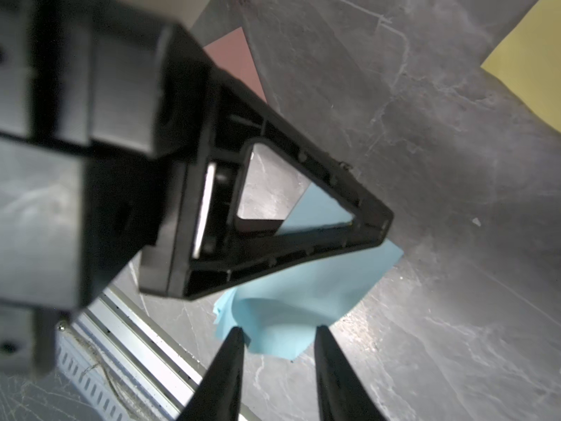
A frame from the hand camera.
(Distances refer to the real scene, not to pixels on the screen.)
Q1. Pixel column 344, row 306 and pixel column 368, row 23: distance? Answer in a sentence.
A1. A string stretched from pixel column 344, row 306 to pixel column 368, row 23 would measure 0.184 m.

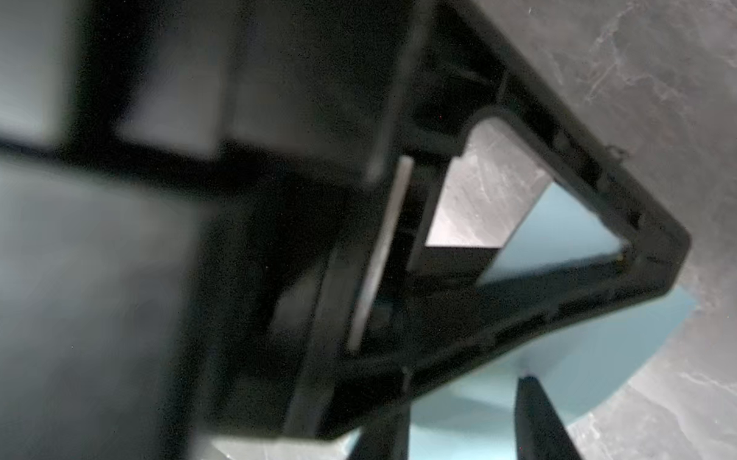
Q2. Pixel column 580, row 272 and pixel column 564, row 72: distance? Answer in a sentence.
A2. A string stretched from pixel column 580, row 272 to pixel column 564, row 72 would measure 0.114 m.

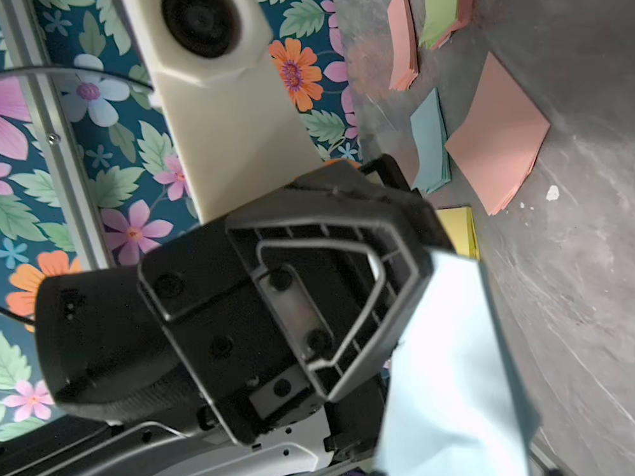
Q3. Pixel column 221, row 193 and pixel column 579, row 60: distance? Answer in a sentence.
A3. A string stretched from pixel column 221, row 193 to pixel column 579, row 60 would measure 0.175 m.

